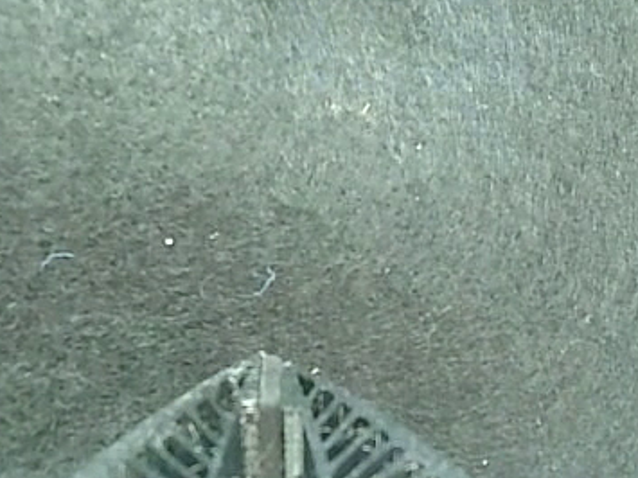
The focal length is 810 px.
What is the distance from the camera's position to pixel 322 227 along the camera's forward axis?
153mm

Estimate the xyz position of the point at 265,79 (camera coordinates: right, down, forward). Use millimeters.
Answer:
(-10, -30, 153)

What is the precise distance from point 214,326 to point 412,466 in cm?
5.2

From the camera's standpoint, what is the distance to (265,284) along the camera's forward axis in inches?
5.84

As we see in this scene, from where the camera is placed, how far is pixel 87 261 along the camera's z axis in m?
0.139

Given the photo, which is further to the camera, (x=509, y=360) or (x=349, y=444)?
(x=509, y=360)

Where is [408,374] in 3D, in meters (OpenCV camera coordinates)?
(0.017, 0.026, 0.155)

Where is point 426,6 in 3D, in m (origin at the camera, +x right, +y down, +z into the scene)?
(0.022, -0.047, 0.165)

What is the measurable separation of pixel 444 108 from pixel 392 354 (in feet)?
0.164

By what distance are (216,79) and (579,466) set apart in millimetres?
103

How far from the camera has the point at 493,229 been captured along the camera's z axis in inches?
6.44

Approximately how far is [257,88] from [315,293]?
40 mm

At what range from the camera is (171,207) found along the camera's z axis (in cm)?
14.5

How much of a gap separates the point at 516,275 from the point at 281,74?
2.41 inches

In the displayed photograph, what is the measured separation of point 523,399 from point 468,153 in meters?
0.050

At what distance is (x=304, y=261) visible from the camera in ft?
0.496

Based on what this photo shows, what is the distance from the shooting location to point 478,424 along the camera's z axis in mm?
158

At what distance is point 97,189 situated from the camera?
0.464ft

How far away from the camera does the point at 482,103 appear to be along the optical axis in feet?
0.546
